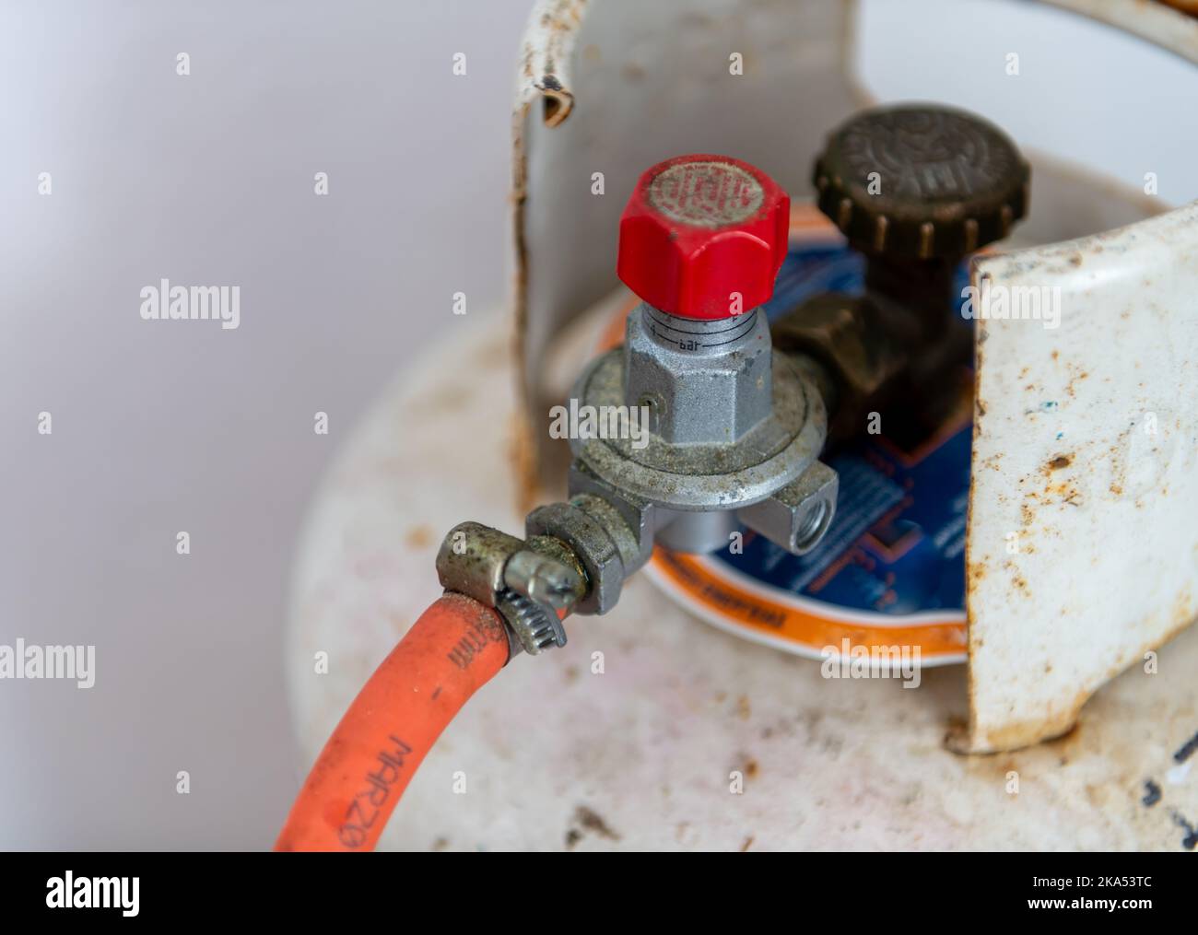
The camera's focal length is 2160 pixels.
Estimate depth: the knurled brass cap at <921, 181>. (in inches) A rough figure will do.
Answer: 16 in.
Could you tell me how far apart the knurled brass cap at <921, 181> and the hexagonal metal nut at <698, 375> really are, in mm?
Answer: 72 mm.
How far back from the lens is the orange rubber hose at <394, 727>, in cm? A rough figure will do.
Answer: 36 cm.
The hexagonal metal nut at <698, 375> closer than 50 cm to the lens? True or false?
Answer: True.
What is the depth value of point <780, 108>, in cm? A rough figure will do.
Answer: 49 cm.
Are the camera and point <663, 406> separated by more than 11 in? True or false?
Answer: True.
